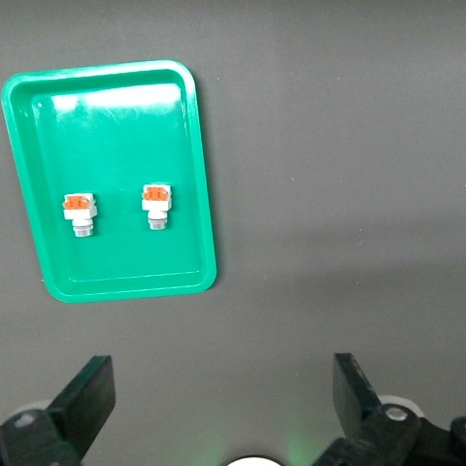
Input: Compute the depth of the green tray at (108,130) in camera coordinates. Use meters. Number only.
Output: 0.541
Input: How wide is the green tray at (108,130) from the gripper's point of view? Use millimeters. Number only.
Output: 262
